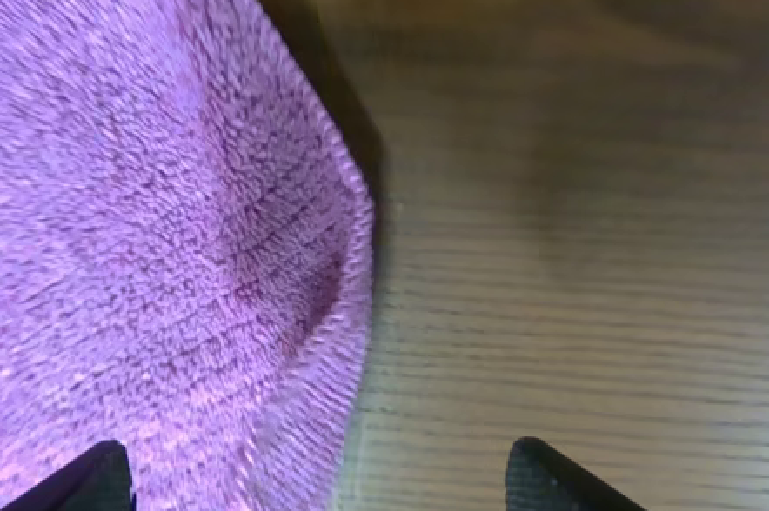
Relative to the jaws and in their own frame, the pinkish-purple microfibre cloth at column 66, row 204 is 54 mm to the left, 34 mm up and 48 mm forward.
